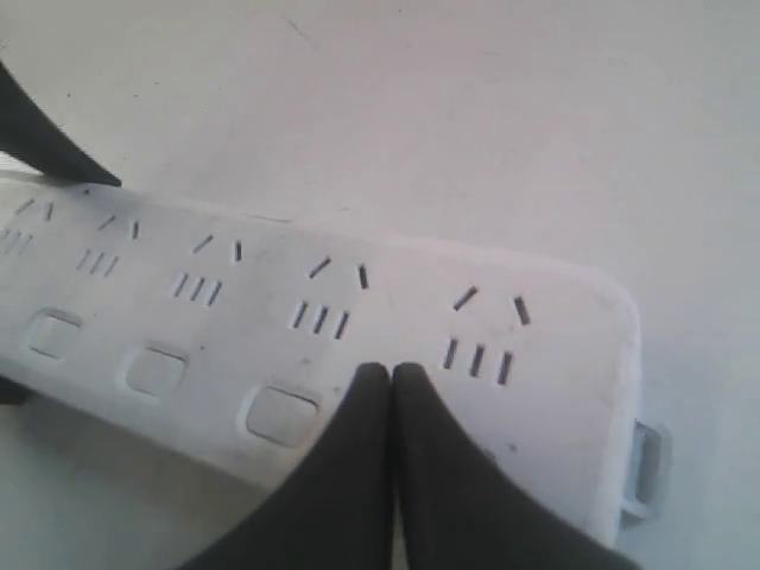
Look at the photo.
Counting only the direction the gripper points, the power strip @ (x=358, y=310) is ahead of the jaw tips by 2.0 cm.
